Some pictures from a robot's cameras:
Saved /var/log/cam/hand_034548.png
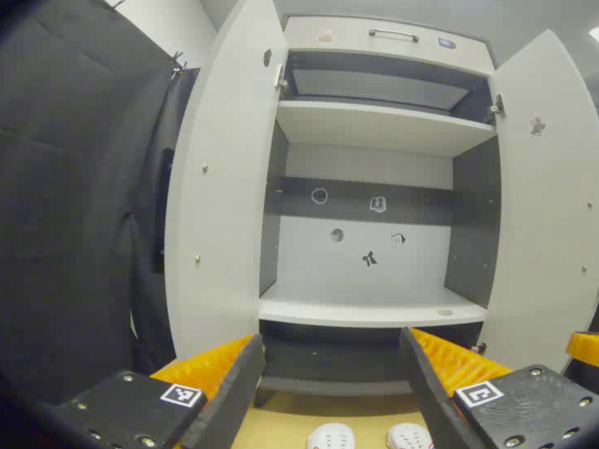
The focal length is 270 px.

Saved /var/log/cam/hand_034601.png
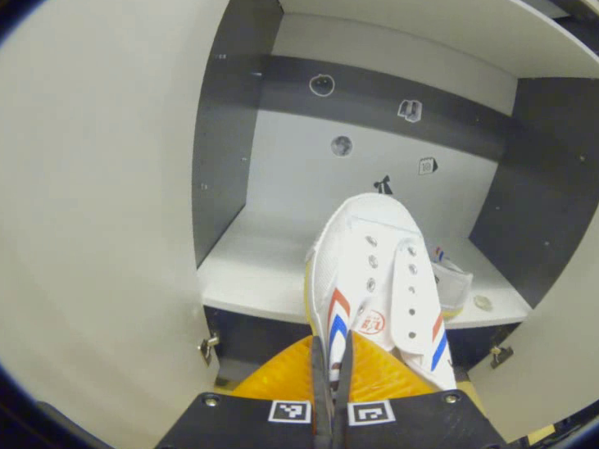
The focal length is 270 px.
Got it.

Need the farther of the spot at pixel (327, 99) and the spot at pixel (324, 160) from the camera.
the spot at pixel (324, 160)
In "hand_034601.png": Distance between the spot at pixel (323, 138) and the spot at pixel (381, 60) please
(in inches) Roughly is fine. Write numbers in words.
five inches
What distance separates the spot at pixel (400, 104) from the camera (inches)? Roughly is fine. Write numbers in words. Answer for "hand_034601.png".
nine inches
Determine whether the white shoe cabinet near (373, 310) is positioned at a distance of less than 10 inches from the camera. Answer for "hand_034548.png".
no
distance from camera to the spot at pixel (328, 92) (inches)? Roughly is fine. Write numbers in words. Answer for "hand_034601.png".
nine inches
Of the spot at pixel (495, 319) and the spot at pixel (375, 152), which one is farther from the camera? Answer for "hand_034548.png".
the spot at pixel (375, 152)
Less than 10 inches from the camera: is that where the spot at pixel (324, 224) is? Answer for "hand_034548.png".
no
